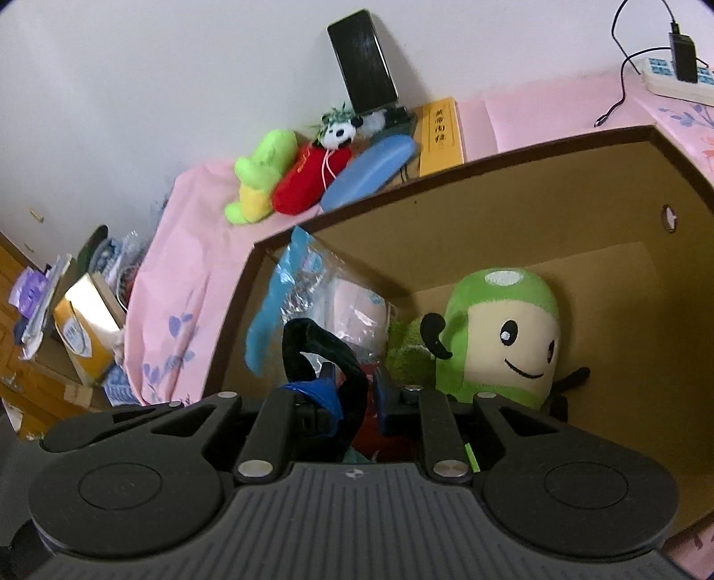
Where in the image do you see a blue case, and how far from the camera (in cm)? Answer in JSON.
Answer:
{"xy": [371, 174], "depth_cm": 39.7}

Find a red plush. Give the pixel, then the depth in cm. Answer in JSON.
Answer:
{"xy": [308, 179], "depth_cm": 49.0}

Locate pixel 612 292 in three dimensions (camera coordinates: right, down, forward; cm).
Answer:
(20.1, 0.2, 20.3)

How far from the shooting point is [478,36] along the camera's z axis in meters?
0.377

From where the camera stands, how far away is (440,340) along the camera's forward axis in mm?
193

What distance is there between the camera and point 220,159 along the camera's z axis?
68.1cm

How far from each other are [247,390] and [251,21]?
572 millimetres

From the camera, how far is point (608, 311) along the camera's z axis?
0.198 meters

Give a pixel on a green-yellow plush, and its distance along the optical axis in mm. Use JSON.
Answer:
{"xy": [259, 179], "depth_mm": 497}

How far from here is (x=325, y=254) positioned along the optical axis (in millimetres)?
254

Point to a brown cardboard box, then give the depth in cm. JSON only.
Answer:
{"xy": [446, 174], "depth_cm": 20.3}

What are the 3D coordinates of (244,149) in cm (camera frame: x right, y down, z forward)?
(-24.2, -30.8, 65.3)

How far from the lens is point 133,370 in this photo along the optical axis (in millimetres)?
505

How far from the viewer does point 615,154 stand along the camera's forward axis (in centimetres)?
15.9

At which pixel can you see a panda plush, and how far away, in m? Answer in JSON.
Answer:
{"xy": [339, 130], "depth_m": 0.471}

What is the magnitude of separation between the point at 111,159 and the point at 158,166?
18.7 cm

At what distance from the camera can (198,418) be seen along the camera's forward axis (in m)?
0.078

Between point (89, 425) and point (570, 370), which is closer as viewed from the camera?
point (89, 425)

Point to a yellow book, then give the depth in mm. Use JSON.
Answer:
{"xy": [440, 134], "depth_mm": 427}

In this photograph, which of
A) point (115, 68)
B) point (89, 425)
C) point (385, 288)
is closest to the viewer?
point (89, 425)

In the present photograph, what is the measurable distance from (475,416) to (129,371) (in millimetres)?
625

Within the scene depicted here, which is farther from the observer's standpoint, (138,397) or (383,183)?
(138,397)

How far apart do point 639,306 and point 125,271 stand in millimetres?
926
